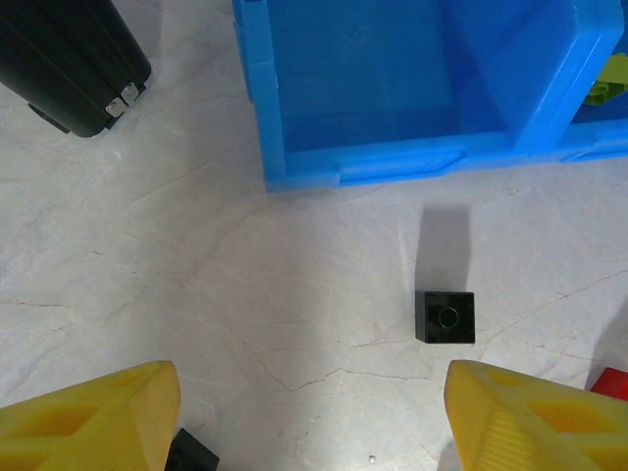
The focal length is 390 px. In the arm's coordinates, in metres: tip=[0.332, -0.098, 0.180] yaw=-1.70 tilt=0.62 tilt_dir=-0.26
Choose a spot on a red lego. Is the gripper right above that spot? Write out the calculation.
Red lego: at (611, 385)
Spot straight below the gripper: (288, 329)
Error right in the picture ~ 0.213 m
Error up in the picture ~ -0.039 m
Picture right, in the arm's axes = (cos(yaw), sin(yaw)) = (cos(-1.70), sin(-1.70)) = (-0.129, -0.992)
Picture up, in the arm's axes = (-sin(yaw), cos(yaw)) = (0.992, -0.129)
Move = error right * picture right + error up * picture up = 0.213 * (-0.129, -0.992) + (-0.039) * (0.992, -0.129) = (-0.066, -0.206) m
New position = tip + move = (0.332, -0.098) + (-0.066, -0.206) = (0.266, -0.304) m
Distance to move = sqrt((-0.066)**2 + (-0.206)**2) = 0.216 m
Lined up (within 0.02 m)? 0.216 >= 0.02, so no
